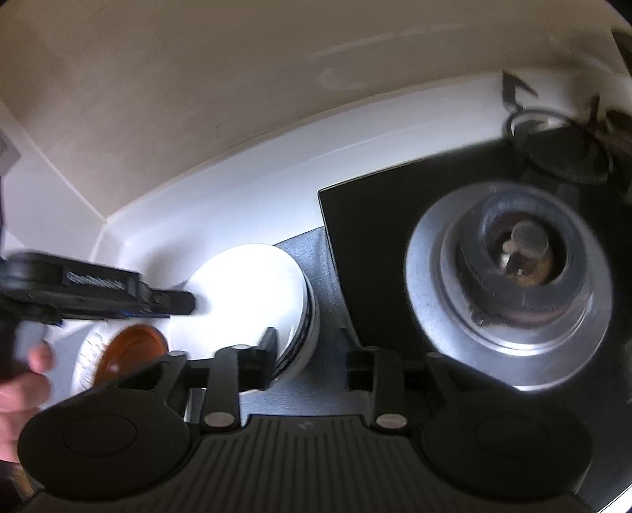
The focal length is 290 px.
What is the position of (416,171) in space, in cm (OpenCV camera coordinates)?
(12.4, -10.7, 30.9)

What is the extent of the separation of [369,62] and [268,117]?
0.15m

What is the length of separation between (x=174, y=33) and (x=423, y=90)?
31.6 centimetres

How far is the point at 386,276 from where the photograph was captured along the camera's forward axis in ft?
0.83

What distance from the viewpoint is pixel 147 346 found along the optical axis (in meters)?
0.28

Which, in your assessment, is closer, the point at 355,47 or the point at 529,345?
the point at 529,345

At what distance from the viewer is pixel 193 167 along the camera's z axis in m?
0.38

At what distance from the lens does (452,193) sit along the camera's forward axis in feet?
0.89

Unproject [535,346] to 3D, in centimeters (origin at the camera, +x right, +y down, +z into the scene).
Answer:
(16.8, 6.0, 16.5)

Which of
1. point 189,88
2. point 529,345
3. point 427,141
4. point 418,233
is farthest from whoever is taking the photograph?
point 427,141

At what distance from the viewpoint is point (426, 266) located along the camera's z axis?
0.792 feet

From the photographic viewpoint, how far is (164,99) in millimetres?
296

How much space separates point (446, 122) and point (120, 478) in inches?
17.50

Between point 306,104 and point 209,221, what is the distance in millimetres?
202

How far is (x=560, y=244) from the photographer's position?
0.558 feet

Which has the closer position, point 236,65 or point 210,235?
point 236,65

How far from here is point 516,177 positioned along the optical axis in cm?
25.5

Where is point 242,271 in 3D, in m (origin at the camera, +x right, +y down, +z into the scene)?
(-0.041, 0.004, 0.184)

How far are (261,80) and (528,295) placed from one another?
348 mm

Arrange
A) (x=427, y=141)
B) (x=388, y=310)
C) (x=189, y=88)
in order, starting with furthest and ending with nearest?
(x=427, y=141)
(x=189, y=88)
(x=388, y=310)

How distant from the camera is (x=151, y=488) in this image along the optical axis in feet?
0.11

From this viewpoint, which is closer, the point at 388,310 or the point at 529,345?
the point at 529,345

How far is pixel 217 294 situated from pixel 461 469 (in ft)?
0.57
